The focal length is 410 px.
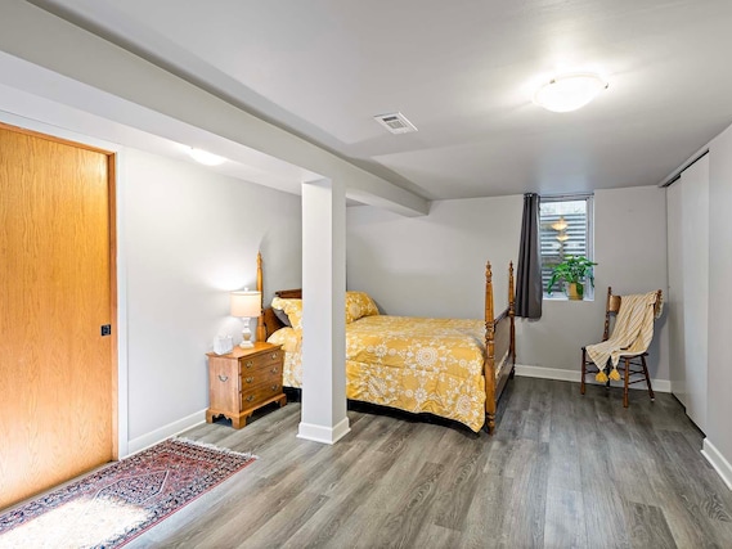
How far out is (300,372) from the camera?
4081 millimetres

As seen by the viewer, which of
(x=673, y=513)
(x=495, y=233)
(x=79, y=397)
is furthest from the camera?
(x=495, y=233)

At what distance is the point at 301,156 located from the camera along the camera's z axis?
2809 mm

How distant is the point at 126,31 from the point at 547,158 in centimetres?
298

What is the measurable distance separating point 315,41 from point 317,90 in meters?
0.45

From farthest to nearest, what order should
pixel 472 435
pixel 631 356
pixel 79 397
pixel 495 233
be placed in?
pixel 495 233, pixel 631 356, pixel 472 435, pixel 79 397

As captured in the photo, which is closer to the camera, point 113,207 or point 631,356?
point 113,207

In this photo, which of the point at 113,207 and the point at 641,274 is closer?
the point at 113,207

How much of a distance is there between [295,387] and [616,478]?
2763 mm

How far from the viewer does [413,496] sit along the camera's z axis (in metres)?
2.48

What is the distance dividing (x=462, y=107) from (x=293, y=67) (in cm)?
95

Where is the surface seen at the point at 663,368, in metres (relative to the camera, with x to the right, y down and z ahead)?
(3.23, 1.02, 4.48)

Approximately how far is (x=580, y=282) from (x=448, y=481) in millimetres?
3284

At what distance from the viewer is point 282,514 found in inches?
91.3

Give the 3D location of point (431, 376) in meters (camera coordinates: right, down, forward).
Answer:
(0.56, 0.87, 3.53)

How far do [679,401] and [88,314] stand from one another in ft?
17.0

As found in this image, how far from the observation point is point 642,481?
8.56 feet

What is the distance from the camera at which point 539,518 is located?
2.25 metres

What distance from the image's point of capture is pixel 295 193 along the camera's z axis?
4.90m

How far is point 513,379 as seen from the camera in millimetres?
4968

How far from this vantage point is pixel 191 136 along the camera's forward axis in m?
2.13

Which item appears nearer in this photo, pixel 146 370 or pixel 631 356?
pixel 146 370

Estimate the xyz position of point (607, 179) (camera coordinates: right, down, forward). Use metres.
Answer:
(2.43, -0.96, 4.15)
